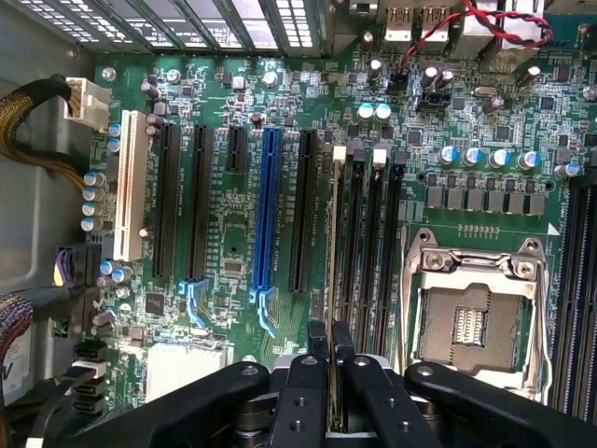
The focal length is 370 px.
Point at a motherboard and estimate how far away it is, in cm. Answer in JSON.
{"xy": [268, 196], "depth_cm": 20.2}
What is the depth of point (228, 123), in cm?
21.3
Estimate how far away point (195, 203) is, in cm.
21.0
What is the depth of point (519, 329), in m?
0.19
